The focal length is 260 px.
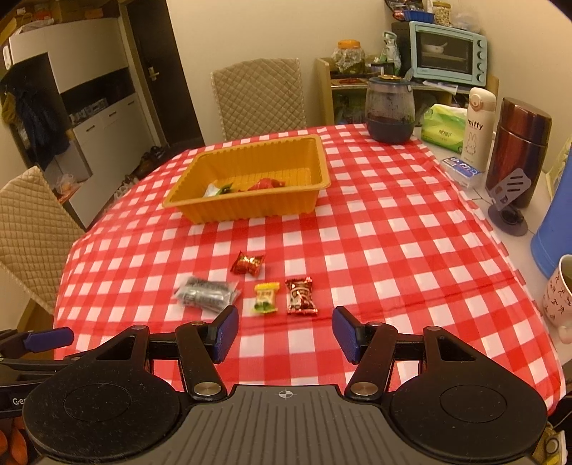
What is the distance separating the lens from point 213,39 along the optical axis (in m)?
1.09

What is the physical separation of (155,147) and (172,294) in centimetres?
314.2

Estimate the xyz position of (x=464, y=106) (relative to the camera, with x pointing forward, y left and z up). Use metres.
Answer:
(0.998, -0.917, 0.720)

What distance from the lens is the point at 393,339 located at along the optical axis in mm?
82

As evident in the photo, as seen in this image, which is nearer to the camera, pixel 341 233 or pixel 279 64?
pixel 341 233

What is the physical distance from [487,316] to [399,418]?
0.30 m

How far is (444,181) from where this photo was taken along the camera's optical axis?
0.44 meters

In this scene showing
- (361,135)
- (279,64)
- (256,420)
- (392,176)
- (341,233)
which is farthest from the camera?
(279,64)

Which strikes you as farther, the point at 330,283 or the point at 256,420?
the point at 330,283

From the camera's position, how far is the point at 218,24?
102.6 centimetres

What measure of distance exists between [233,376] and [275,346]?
0.06m

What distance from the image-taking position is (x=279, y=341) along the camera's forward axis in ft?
0.93

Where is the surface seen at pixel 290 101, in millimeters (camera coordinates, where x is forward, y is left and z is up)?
(1161, -22, 708)

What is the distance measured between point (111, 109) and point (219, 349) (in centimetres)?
299.8

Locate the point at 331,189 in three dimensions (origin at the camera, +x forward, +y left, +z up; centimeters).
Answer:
(47.5, -8.4, 10.6)

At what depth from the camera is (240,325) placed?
11.99 inches

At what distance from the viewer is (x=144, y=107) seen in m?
2.58

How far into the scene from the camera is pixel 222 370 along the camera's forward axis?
10.44 inches

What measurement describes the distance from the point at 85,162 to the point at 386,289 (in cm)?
251.1

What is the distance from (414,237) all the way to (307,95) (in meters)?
1.27

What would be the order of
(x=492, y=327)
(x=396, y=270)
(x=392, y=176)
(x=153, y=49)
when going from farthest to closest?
(x=153, y=49) → (x=392, y=176) → (x=396, y=270) → (x=492, y=327)

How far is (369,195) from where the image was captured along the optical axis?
1.462 feet
